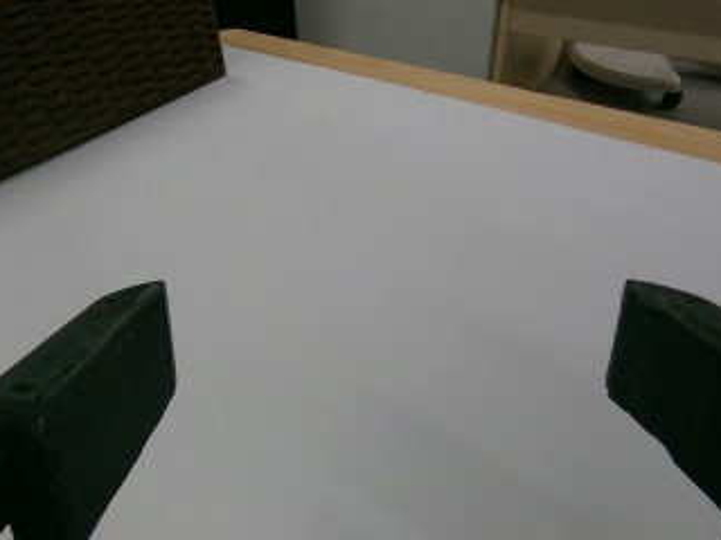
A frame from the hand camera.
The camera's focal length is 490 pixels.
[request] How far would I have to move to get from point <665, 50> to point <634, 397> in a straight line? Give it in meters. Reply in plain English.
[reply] ~1.457 meters
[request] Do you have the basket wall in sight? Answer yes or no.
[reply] yes
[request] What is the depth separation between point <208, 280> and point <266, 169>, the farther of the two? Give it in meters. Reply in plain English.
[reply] 0.090 meters more distance.
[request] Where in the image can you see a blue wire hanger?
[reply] I can't find the blue wire hanger in this picture.
